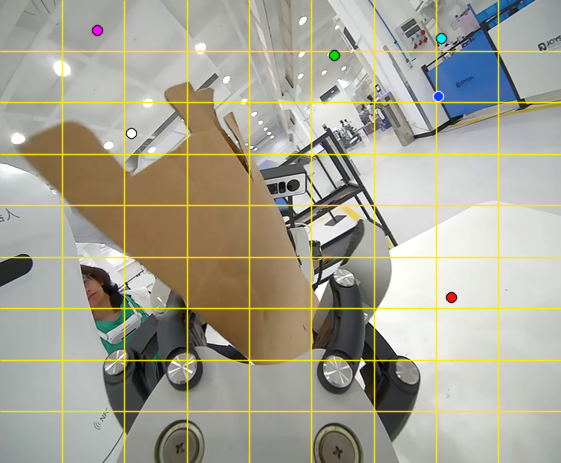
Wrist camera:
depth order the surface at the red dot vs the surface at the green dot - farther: the surface at the green dot
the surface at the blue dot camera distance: 318 cm
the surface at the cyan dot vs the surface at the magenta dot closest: the surface at the magenta dot
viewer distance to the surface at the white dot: 419 cm
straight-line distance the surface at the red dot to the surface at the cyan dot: 557 cm
